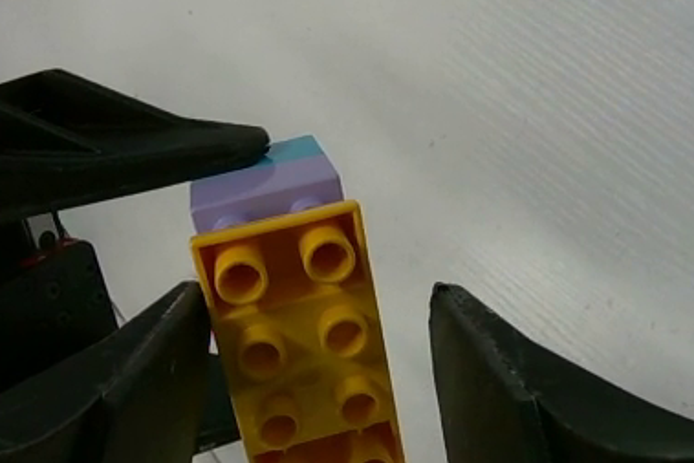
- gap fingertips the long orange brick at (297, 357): 1.4 centimetres.
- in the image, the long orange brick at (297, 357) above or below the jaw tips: Below.
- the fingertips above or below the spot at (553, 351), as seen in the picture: Above.
